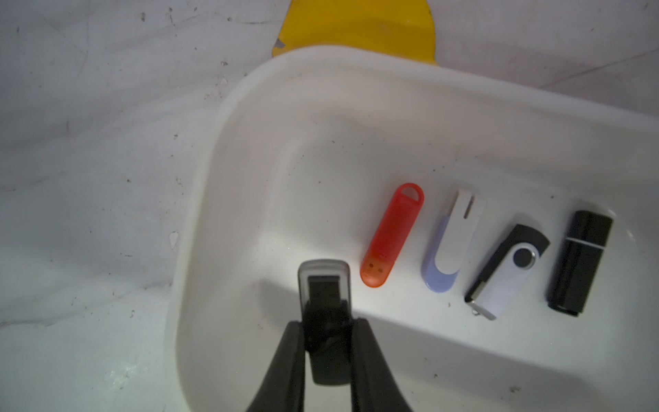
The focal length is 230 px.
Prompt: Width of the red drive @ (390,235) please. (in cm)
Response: 1.8 centimeters

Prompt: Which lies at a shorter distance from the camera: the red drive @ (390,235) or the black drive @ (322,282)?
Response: the black drive

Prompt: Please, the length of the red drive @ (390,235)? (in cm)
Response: 6.6 centimeters

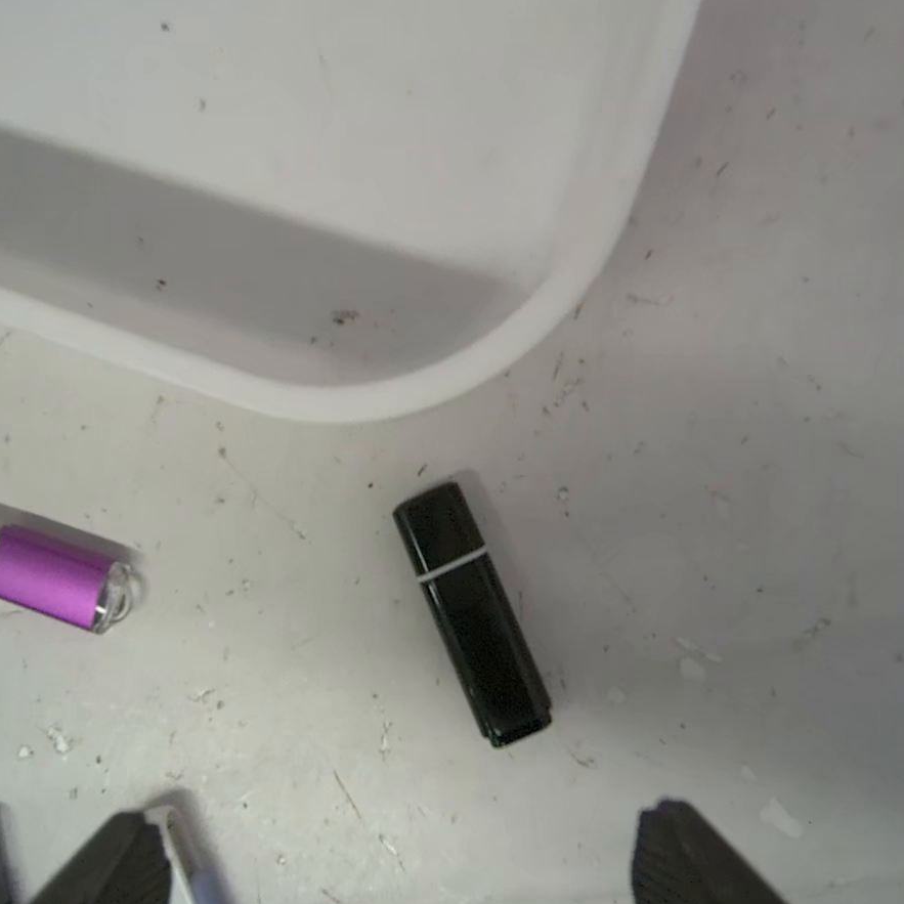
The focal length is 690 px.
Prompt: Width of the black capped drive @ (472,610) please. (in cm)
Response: 1.8 centimeters

